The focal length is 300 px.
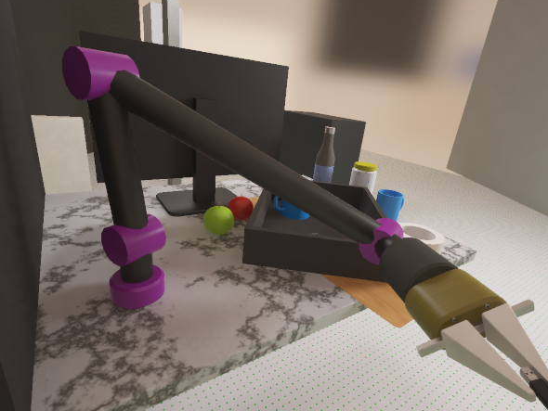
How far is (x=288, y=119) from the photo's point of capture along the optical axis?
2.41 metres

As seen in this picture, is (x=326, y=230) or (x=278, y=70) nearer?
(x=326, y=230)

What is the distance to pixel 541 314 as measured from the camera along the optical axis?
4.965ft

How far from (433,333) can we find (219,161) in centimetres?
32.0

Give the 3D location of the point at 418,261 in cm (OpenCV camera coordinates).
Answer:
(17.0, 6.5, 35.1)

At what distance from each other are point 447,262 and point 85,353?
17.34 inches

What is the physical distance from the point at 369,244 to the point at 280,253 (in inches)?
6.91

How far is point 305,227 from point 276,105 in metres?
0.38

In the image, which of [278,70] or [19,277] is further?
[278,70]

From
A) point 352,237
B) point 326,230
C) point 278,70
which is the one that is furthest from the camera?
point 278,70

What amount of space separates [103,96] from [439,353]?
55.82 inches

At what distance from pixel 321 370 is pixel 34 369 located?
0.96 metres

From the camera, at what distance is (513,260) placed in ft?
6.81

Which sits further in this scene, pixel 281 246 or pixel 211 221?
pixel 211 221

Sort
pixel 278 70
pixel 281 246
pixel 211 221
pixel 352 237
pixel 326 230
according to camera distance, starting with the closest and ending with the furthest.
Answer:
pixel 352 237, pixel 281 246, pixel 211 221, pixel 326 230, pixel 278 70

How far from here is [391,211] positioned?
0.83 metres

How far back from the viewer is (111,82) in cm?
37.1

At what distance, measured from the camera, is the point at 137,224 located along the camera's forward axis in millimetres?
422

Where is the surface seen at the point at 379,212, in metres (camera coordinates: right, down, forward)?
(0.250, 0.018, 0.713)

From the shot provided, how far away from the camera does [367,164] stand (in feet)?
3.10

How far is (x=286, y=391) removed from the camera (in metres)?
1.00

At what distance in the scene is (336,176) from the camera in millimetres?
2222

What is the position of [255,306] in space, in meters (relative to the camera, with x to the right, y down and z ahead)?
(-0.028, 0.159, 0.475)
